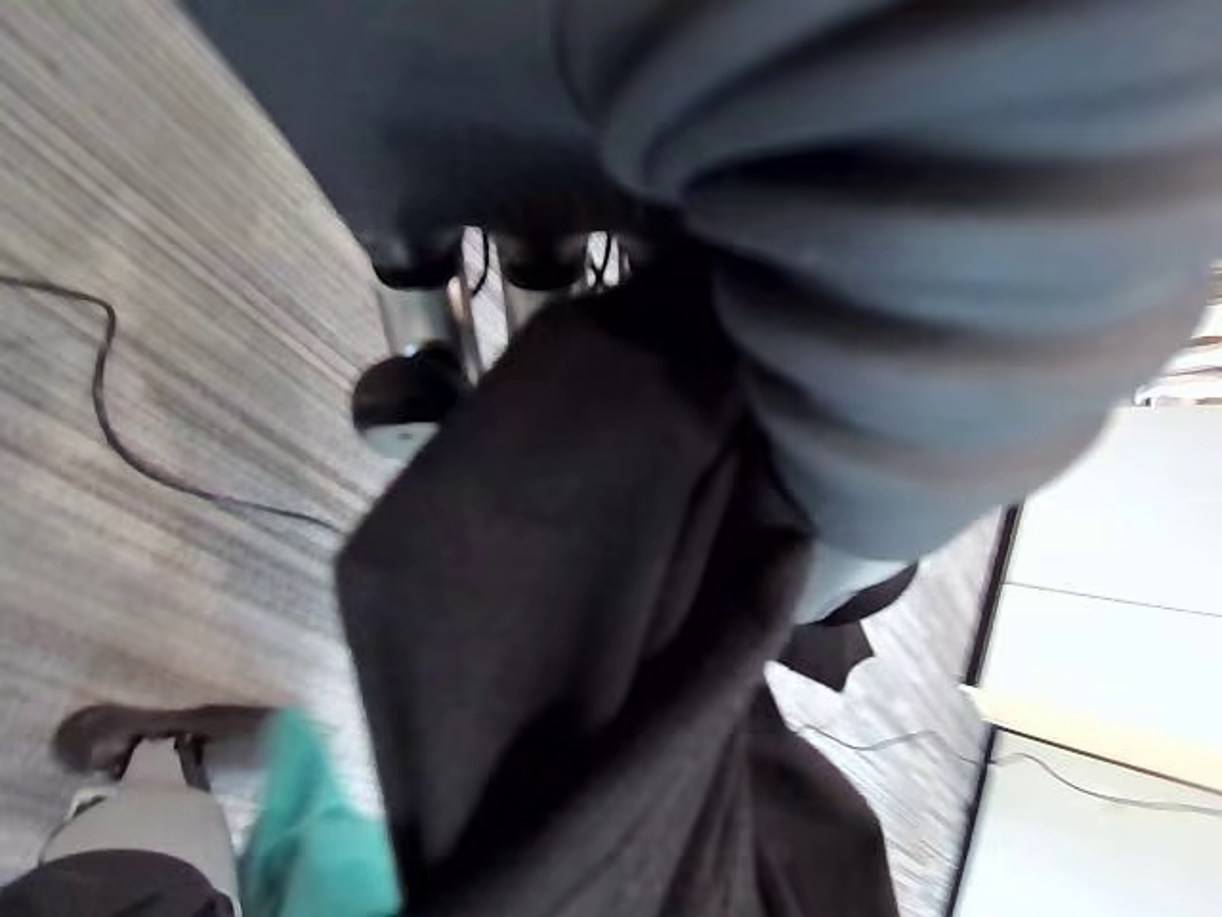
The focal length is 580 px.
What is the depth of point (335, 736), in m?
0.59
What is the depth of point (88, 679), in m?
0.46
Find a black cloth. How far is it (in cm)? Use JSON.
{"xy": [569, 587], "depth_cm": 7.0}
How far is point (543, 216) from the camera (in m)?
0.09
